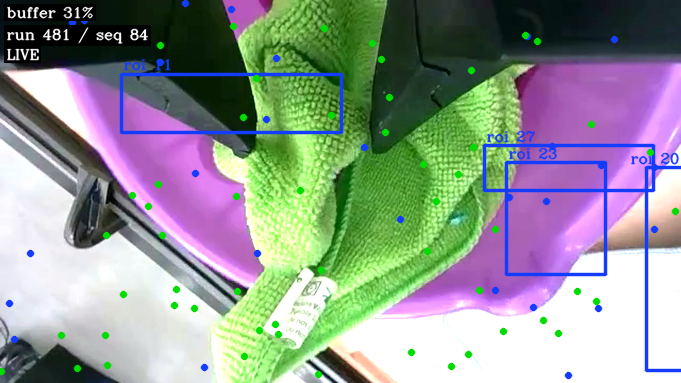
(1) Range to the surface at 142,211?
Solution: 28.3 cm
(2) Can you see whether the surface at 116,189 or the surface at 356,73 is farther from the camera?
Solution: the surface at 116,189
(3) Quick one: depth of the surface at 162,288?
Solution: 156.3 cm
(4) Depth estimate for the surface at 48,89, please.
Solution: 26.0 cm
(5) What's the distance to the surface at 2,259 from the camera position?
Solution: 163.7 cm
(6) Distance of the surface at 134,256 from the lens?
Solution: 149.4 cm
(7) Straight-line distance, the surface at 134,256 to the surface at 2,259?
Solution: 73.3 cm
